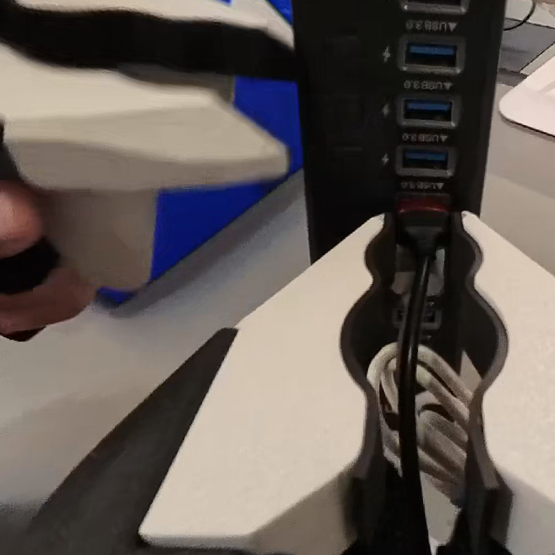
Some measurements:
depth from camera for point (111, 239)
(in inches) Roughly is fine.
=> 6 inches
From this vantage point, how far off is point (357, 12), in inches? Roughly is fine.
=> 5 inches
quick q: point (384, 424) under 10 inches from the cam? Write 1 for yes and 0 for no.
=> 1
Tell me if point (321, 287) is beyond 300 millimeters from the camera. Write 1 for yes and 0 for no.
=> 0
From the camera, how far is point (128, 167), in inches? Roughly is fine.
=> 5 inches
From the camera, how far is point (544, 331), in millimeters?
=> 84 millimeters
